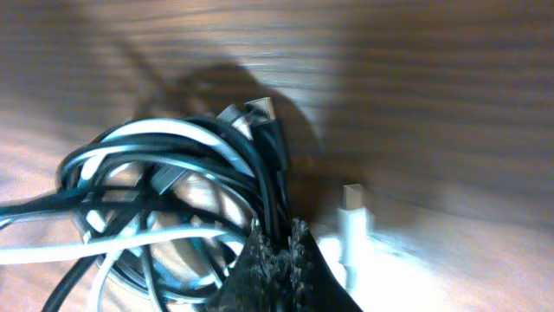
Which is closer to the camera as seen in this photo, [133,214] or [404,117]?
[404,117]

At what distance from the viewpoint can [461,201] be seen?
77mm

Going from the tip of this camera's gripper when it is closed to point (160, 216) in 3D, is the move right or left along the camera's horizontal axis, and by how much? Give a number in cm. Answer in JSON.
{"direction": "left", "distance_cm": 4.2}

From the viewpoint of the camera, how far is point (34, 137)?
0.127m

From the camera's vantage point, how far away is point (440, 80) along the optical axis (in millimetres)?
69

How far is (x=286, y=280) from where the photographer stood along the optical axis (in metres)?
0.066

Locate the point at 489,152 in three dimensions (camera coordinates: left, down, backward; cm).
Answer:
(-5.5, 0.0, -7.1)

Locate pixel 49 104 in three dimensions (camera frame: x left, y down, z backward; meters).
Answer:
(0.094, -0.021, -0.117)

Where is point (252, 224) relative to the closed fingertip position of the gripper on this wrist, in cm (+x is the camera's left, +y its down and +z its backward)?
(0.8, -1.0, -0.3)

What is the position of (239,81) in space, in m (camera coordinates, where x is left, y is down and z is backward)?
(0.011, -0.023, -0.086)

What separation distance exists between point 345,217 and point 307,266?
29 millimetres

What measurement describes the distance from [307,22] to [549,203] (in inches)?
3.04

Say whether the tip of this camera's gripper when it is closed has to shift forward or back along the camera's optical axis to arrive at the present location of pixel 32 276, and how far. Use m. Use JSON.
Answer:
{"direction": "forward", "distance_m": 0.077}

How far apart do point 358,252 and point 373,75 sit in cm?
5.6

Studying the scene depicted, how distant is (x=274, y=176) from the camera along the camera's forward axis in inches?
3.42

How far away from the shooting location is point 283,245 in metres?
0.081

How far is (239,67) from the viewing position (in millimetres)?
85

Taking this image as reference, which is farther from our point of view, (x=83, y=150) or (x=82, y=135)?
(x=82, y=135)

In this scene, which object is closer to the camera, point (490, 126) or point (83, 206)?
point (490, 126)

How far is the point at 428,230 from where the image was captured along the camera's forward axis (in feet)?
0.272

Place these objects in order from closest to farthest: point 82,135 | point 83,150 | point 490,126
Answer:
point 490,126 < point 83,150 < point 82,135

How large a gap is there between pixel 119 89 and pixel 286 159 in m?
0.067

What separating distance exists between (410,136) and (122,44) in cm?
9.7

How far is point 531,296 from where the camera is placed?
8.0 cm

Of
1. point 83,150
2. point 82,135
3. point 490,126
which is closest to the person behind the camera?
point 490,126

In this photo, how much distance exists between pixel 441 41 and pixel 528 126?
0.029 metres

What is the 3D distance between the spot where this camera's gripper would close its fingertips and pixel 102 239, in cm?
6.0
